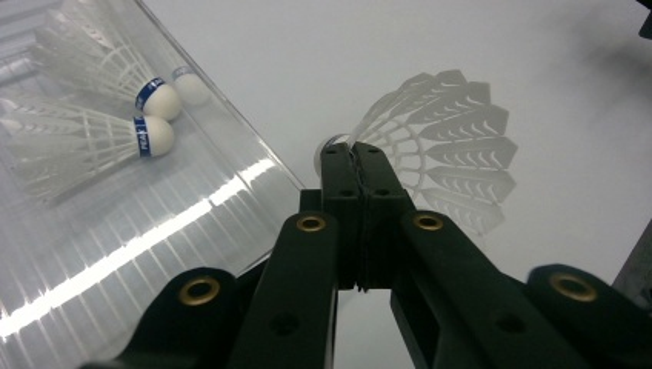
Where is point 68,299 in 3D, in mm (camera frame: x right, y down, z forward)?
(-142, 63, 182)

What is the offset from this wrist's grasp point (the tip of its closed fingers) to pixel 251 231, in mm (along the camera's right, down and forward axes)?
(-53, 35, 108)

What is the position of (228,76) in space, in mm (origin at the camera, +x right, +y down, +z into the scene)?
(-79, -88, 269)

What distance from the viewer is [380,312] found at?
208 millimetres

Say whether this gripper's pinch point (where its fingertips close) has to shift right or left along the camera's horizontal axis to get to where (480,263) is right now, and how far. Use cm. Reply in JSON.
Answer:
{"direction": "right", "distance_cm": 2.6}

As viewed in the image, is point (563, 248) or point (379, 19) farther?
point (379, 19)

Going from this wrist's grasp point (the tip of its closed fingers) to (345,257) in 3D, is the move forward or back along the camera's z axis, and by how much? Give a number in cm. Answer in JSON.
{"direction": "back", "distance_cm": 1.9}

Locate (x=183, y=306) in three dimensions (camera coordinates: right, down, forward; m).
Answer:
(-0.025, 0.021, 0.057)

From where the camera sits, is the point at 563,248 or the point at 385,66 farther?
the point at 385,66

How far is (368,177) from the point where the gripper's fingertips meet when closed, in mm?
13

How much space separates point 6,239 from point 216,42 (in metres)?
0.200

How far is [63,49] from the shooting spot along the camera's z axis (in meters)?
0.195

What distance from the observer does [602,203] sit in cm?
27.3

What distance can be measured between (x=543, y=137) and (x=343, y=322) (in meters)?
0.241

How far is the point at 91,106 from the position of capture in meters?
0.235

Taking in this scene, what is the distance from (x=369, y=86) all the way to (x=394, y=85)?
0.077 feet

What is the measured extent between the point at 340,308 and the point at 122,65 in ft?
0.671

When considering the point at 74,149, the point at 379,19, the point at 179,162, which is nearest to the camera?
the point at 74,149

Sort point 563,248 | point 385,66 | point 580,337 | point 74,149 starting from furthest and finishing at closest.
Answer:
1. point 385,66
2. point 563,248
3. point 74,149
4. point 580,337

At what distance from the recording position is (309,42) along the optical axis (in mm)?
301

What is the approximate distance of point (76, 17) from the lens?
19.6 centimetres

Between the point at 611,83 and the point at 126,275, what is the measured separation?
0.467m

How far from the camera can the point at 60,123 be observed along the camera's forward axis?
175 mm

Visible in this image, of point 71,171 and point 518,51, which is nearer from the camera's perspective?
point 71,171

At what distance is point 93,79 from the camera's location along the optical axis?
0.206 metres

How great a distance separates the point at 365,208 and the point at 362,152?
40mm

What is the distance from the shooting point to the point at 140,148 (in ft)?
0.667
